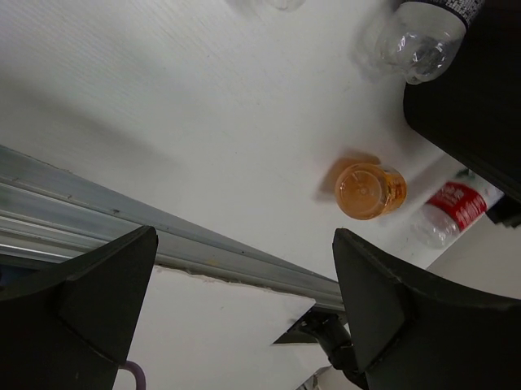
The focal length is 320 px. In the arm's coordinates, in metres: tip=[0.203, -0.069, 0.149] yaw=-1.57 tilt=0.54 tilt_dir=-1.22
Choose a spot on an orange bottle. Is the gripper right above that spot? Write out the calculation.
Orange bottle: at (369, 190)
Spot straight below the gripper: (159, 116)
Gap right in the picture ≈ 0.194 m
Gap up in the picture ≈ -0.110 m
Picture right, in the arm's axes = (cos(yaw), sin(yaw)) = (cos(-1.57), sin(-1.57)) = (0.001, -1.000)
Picture up, in the arm's axes = (-sin(yaw), cos(yaw)) = (1.000, 0.001)
Move = gap right × picture right + gap up × picture up = 0.194 × (0.001, -1.000) + (-0.110) × (1.000, 0.001) = (-0.110, -0.194) m
Goal = tip + move = (0.203, -0.069) + (-0.110, -0.194) = (0.093, -0.263) m
Distance to move = √((-0.110)² + (-0.194)²) = 0.223 m
Lined up (within 0.02 m)? 0.223 ≥ 0.02, so no
